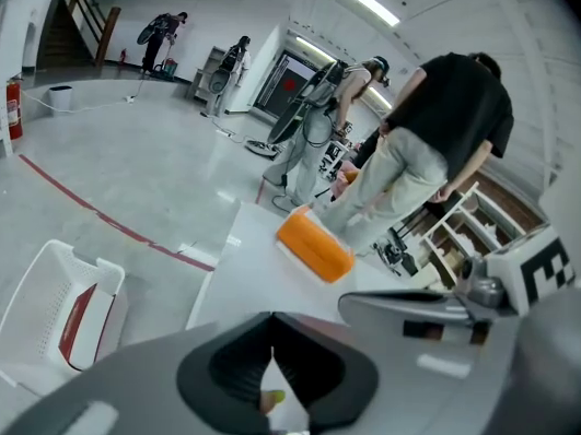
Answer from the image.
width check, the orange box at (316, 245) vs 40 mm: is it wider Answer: Yes
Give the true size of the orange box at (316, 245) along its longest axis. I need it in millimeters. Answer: 153 mm
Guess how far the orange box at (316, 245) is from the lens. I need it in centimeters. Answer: 30.0 cm
